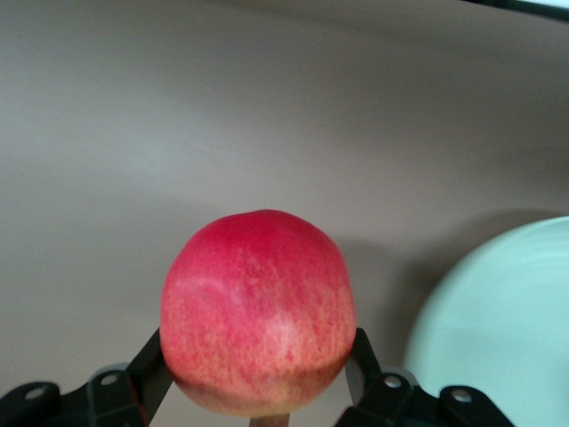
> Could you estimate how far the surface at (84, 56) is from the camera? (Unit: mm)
257 mm.
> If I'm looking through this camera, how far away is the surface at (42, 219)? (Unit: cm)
26.2 cm.
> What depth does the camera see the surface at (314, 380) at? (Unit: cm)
11.4 cm.
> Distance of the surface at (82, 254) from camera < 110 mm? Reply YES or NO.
NO.
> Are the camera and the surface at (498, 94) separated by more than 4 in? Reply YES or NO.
YES.
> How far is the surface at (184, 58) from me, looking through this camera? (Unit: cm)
25.3 cm.
